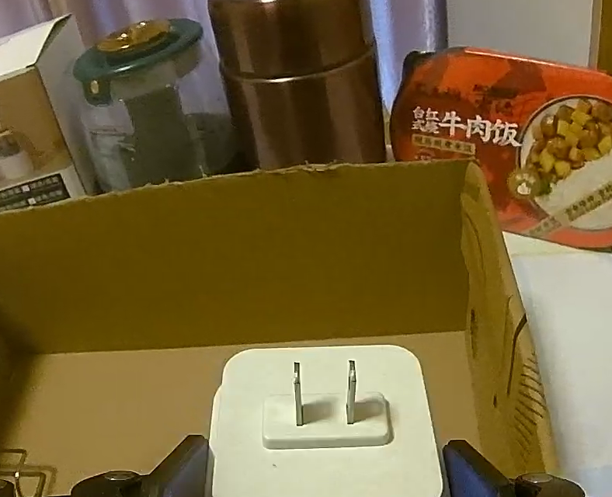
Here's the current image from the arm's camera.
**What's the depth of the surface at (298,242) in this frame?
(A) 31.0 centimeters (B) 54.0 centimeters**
(A) 31.0 centimeters

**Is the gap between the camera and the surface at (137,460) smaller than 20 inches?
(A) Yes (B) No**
(A) Yes

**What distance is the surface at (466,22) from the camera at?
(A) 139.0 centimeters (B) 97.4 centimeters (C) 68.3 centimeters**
(B) 97.4 centimeters

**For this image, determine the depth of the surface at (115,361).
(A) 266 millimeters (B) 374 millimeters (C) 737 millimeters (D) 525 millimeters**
(B) 374 millimeters

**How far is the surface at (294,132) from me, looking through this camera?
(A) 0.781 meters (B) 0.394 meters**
(B) 0.394 meters

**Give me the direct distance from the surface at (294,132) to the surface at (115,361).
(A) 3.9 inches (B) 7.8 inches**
(B) 7.8 inches

